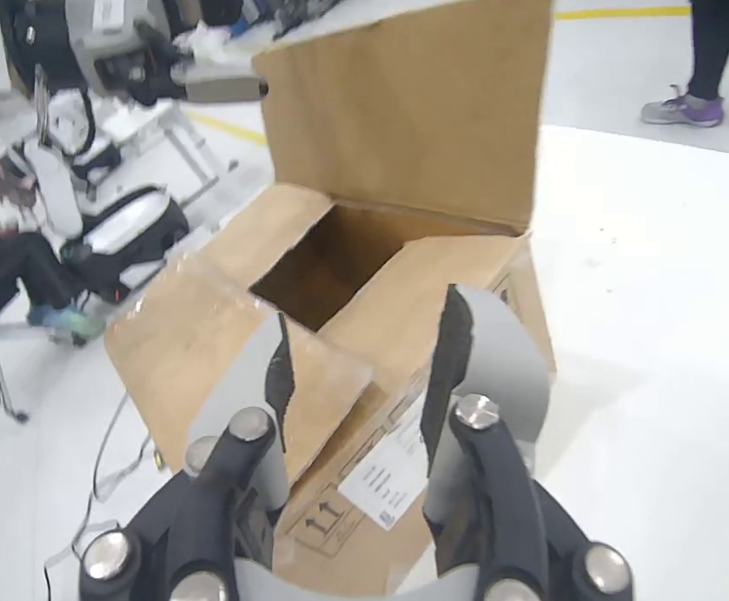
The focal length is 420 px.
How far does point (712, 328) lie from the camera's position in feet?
1.022

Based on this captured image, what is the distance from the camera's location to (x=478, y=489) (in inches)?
2.78

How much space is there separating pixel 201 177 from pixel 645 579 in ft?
10.292

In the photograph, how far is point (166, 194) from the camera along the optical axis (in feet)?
7.295

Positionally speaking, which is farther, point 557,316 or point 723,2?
point 723,2

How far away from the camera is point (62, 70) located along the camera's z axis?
0.813 feet

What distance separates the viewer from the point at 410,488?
24.8cm

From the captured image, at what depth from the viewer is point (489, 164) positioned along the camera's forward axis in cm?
24.8

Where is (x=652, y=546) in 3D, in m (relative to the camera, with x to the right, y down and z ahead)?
(0.181, 0.155, 0.242)

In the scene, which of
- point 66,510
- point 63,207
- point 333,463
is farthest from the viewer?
point 63,207

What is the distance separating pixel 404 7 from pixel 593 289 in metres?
4.025

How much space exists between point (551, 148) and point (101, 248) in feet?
7.209

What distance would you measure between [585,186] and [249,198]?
7.227 ft

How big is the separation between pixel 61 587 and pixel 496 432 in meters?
1.730

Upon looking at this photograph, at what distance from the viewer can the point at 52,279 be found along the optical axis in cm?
194.2

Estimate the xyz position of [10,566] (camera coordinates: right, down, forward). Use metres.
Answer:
(-1.265, 0.946, 1.346)

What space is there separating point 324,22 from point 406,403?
5.315 meters

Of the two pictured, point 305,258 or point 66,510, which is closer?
point 305,258

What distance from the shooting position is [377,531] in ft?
0.794

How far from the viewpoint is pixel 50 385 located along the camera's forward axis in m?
2.060

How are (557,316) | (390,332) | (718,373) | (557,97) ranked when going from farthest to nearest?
(557,97), (557,316), (718,373), (390,332)

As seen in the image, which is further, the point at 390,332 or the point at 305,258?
the point at 305,258

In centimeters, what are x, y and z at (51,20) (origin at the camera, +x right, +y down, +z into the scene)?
(-18.5, -16.6, 24.1)
